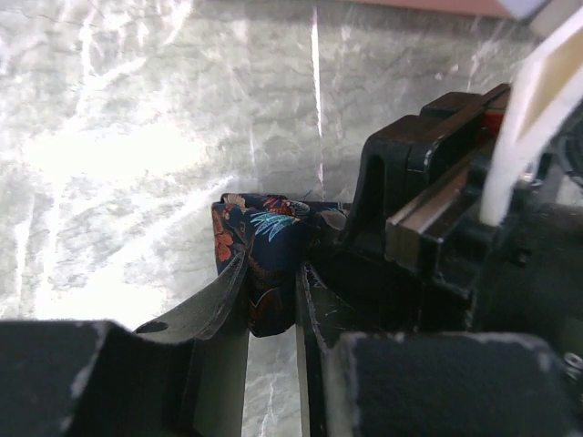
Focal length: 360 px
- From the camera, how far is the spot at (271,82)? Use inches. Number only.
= 7.1
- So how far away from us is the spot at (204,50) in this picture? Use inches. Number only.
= 6.8
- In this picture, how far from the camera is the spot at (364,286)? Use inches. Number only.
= 4.5
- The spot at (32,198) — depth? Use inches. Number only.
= 6.6
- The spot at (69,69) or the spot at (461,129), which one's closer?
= spot at (461,129)
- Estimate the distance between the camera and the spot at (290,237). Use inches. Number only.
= 4.9
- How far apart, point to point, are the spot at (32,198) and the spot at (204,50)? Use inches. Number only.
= 4.3
